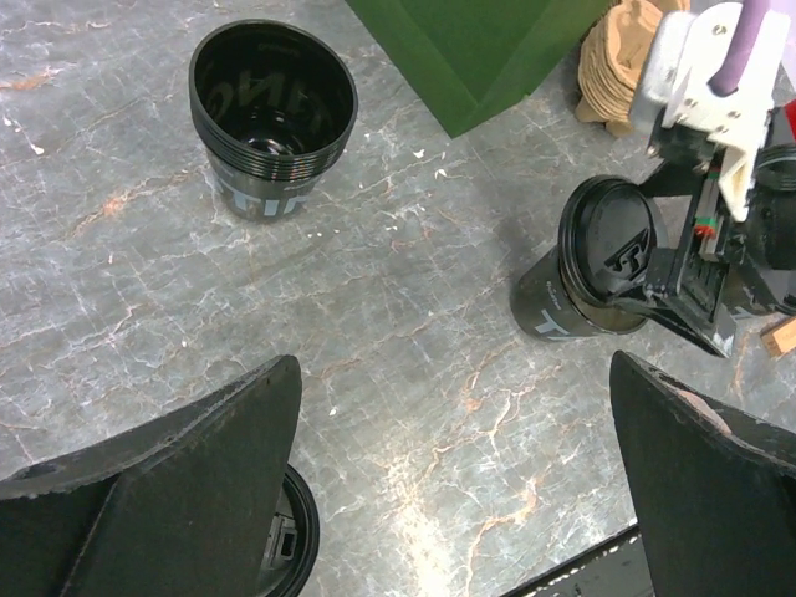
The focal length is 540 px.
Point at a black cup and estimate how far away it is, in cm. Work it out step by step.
Location: (270, 81)
Edges: (203, 141), (353, 82)
Size in the image = √((353 − 203)² + (141 − 82)²) = 161 px
Actual size ≈ 9.1 cm
Distance = focal length × actual size ÷ size in the image = 540 × 9.1 ÷ 161 = 30.5 cm
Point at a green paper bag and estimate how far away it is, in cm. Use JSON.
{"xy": [475, 50], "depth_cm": 40.1}
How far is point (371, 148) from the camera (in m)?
0.444
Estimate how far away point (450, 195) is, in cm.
46.2
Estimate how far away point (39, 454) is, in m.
0.302
